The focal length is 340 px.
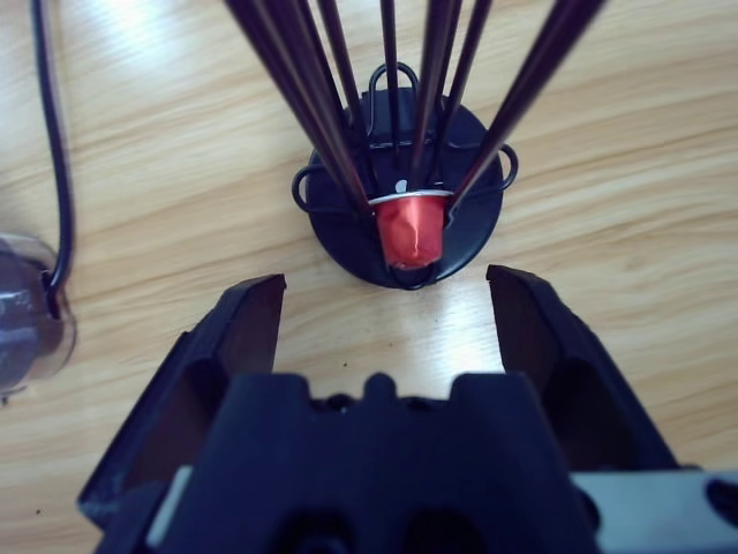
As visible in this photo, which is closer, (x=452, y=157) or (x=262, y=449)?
(x=262, y=449)

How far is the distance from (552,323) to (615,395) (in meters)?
0.02

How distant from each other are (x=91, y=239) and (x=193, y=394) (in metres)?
0.20

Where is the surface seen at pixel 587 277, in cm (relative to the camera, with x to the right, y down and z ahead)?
(11.9, -0.9, 19.6)

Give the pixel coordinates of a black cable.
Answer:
[52,139]

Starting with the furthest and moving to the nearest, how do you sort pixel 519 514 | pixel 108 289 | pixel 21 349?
pixel 108 289
pixel 21 349
pixel 519 514

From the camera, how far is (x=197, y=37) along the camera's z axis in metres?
0.20

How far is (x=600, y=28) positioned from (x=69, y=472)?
1.392 ft

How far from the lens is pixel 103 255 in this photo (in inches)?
8.27

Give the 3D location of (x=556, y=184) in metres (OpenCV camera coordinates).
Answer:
(0.101, -0.062, 0.195)

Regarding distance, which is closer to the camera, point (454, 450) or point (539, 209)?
point (454, 450)

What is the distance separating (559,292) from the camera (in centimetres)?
19.7

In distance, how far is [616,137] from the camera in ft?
0.63

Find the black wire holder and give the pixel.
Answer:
(474, 225)

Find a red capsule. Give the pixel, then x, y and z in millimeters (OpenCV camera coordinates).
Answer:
(409,229), at (12, -25, 134)

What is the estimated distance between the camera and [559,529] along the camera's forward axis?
4.0 cm

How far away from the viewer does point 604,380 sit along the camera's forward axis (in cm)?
6.8

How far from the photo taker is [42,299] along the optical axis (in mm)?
193

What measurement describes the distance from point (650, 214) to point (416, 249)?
6.05 inches

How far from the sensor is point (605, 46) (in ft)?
0.63
